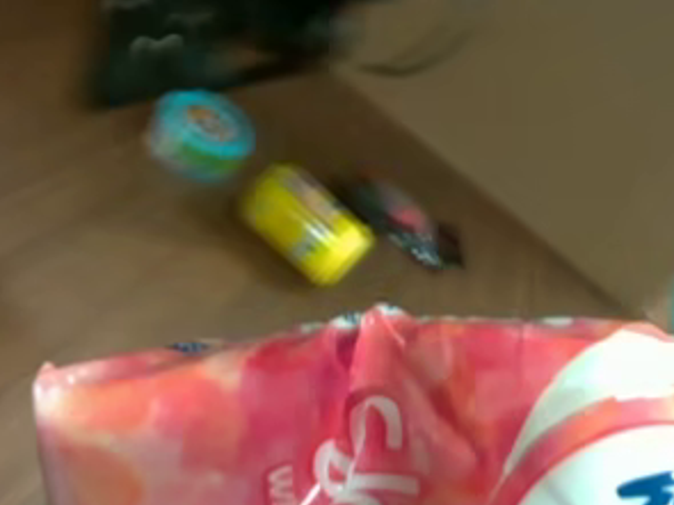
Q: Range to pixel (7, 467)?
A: 366 mm
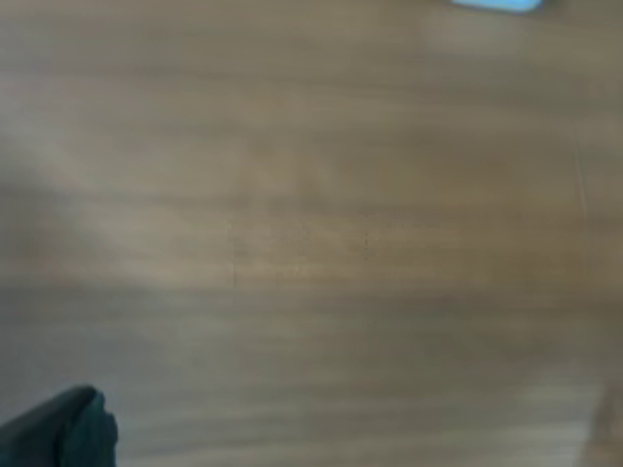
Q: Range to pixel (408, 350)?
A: 359 mm
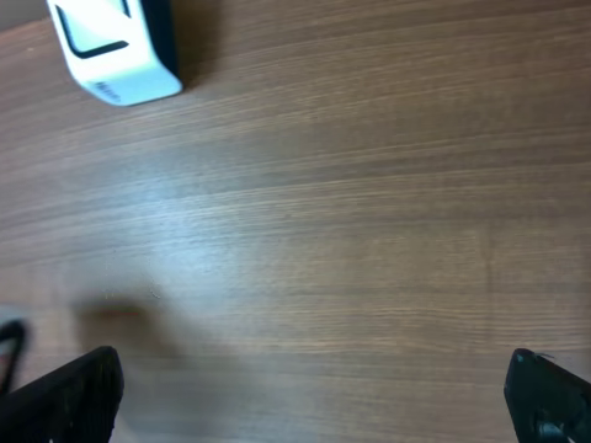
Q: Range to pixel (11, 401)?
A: 68 mm
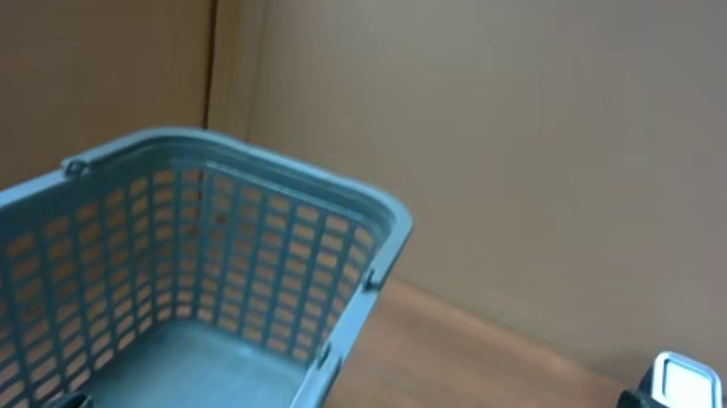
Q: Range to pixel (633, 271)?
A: 760 mm
